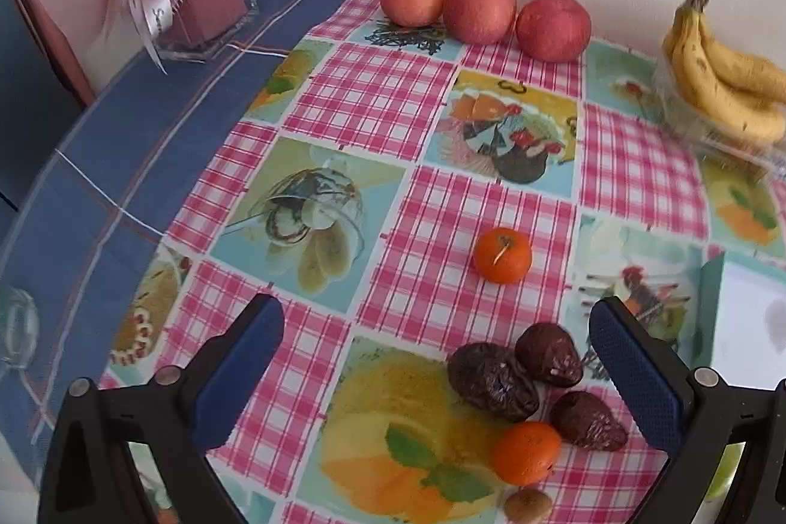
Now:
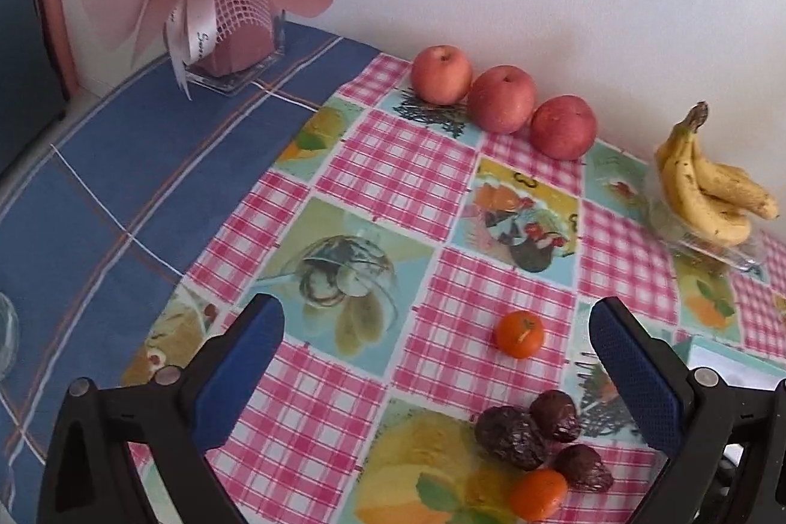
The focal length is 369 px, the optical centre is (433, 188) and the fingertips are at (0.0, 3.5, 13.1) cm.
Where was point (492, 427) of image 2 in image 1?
[461, 369]
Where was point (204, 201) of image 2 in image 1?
[182, 163]
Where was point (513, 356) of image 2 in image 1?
[496, 281]
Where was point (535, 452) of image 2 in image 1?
[520, 400]
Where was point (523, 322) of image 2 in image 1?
[501, 239]
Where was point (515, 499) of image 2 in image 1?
[497, 458]
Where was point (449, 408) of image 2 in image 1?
[422, 346]
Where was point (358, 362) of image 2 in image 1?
[321, 299]
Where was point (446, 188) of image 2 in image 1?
[418, 105]
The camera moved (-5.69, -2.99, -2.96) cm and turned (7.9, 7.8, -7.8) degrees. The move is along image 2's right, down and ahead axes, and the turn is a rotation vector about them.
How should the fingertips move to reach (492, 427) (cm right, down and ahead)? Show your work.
In image 1: (461, 369)
Lens distortion: too large to triangulate
Estimated depth ~ 18.5 cm
Right of the camera ~ 3.5 cm
Down from the camera ~ 14.3 cm
Offset = (right, down, depth) - fingertips = (3.5, 14.3, 18.5) - (0.0, 3.5, 13.1) = (3.5, 10.8, 5.4) cm
Would closing now pinch that exact spot? no
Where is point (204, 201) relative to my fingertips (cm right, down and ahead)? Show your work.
In image 1: (182, 163)
Lens distortion: too large to triangulate
Estimated depth ~ 26.5 cm
Right of the camera ~ -19.1 cm
Down from the camera ~ 1.1 cm
Offset = (right, down, depth) - fingertips = (-19.1, 1.1, 26.5) - (0.0, 3.5, 13.1) = (-19.1, -2.4, 13.4) cm
Would closing now pinch that exact spot? no
